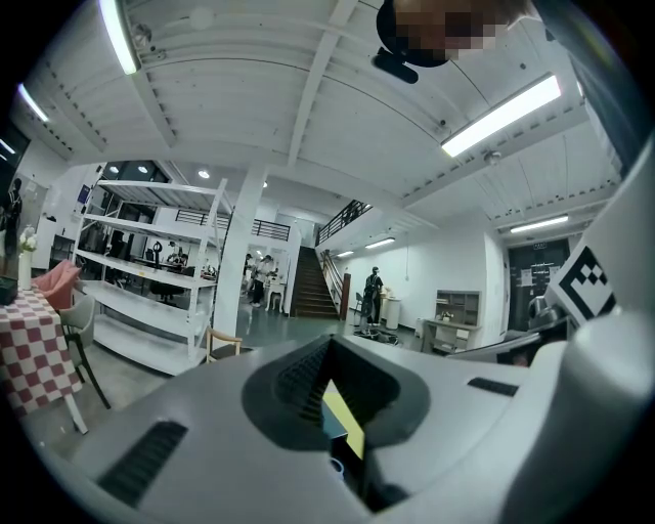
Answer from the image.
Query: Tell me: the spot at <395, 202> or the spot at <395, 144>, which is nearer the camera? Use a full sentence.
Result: Between the spot at <395, 202> and the spot at <395, 144>, the lens is nearest to the spot at <395, 144>.
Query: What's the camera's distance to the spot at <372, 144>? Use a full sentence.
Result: Along the camera's viewing axis, the spot at <372, 144> is 1.58 meters out.
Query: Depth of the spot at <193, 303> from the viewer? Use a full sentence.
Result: Relative to the camera, the spot at <193, 303> sits at a depth of 1.02 meters.
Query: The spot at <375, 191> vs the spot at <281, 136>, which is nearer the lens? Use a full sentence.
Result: The spot at <375, 191> and the spot at <281, 136> differ in depth, and the closer of them is the spot at <281, 136>.
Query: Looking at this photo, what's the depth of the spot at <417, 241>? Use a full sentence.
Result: The spot at <417, 241> has a depth from the camera of 3.54 meters.
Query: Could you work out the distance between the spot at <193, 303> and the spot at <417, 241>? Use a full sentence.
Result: Measured in 3D, the distance from the spot at <193, 303> to the spot at <417, 241> is 4.28 meters.
